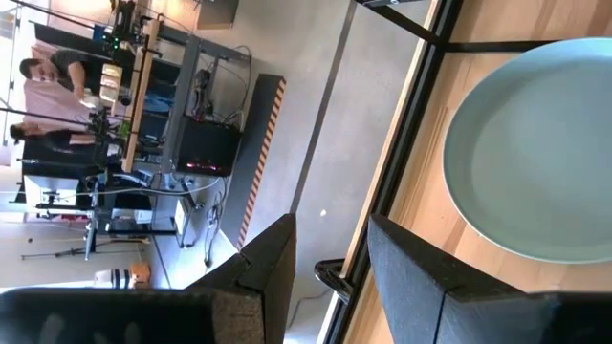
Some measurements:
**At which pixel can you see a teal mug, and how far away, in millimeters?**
I can't find the teal mug in this picture.

**I'd like to know the distance between the pale blue-green plate seen at x=535, y=162 and the point at x=550, y=40.**
approximately 116 mm

**Compare the point at x=500, y=86 with the point at x=270, y=196: which one is closer to the camera?**
the point at x=500, y=86

